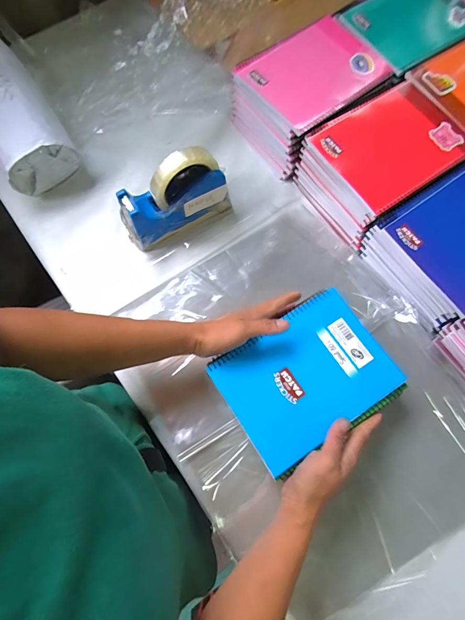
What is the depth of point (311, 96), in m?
0.502
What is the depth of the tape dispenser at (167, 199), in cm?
48.4
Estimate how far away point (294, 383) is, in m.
0.405
